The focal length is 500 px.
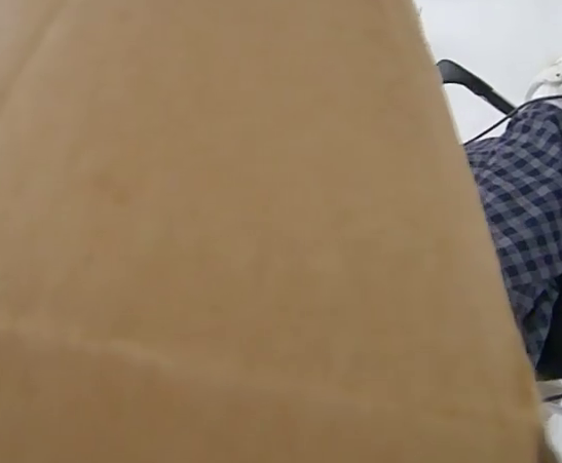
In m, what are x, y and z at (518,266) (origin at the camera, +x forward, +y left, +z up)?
(0.646, -0.255, -0.033)

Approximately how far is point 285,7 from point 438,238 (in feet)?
0.15

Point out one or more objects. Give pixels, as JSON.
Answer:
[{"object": "carton", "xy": [141, 300]}]

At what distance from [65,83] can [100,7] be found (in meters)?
0.02

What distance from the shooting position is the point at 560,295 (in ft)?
2.42

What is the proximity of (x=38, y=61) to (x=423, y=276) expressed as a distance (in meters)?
0.06

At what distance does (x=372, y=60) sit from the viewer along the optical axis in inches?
3.25

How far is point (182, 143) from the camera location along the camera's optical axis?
0.07m

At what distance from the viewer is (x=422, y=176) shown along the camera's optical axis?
2.82 inches

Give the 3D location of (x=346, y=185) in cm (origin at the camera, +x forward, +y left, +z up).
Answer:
(6.9, -0.8, 0.6)

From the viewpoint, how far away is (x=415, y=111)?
0.08 m

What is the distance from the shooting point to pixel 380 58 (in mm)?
83

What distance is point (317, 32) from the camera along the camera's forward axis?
8.4 cm

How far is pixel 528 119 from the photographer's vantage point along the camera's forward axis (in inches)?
28.25
